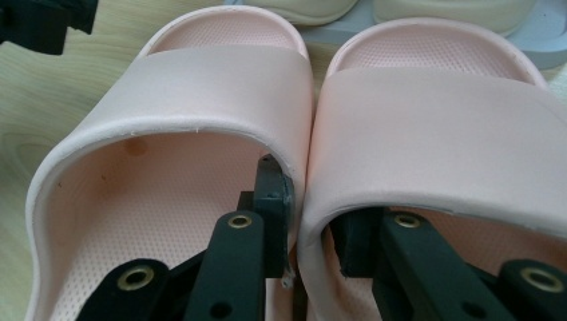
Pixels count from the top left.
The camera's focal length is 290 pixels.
Looking at this photo, what's the depth of point (278, 182)?
Answer:
Roughly 8.1 centimetres
Out of point (68, 228) and point (142, 203), which is closer in?
Answer:
Point (68, 228)
depth from camera for point (187, 158)
Answer:
Roughly 14.9 centimetres
Depth reading at point (432, 42)?
Answer:
Roughly 13.9 centimetres
Give me the depth of point (39, 48).
Answer:
Roughly 13.2 centimetres
What's the distance from my viewpoint to point (173, 218)?
Answer:
Roughly 13.1 centimetres
Point (68, 228) from point (39, 48), distance?
Answer:
Roughly 9.0 centimetres
